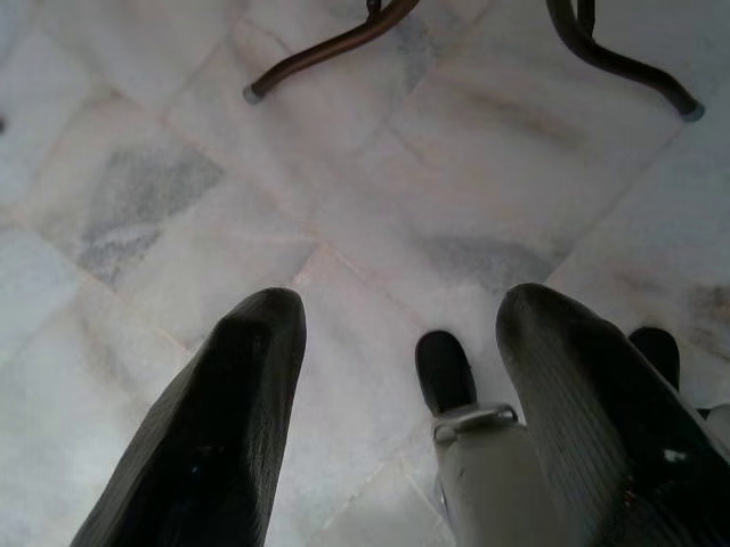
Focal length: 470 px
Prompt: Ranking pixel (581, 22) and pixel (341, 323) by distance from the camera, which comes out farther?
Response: Depth comparison of pixel (581, 22) and pixel (341, 323): the farther is pixel (341, 323).

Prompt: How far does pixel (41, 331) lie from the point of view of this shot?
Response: Pixel (41, 331) lies at roughly 70.9 cm from the camera.

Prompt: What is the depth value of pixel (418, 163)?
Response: From where the picture was taken, pixel (418, 163) is about 67.2 cm away.

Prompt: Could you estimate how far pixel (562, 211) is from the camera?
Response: From the look of it, pixel (562, 211) is 65.2 cm from the camera.

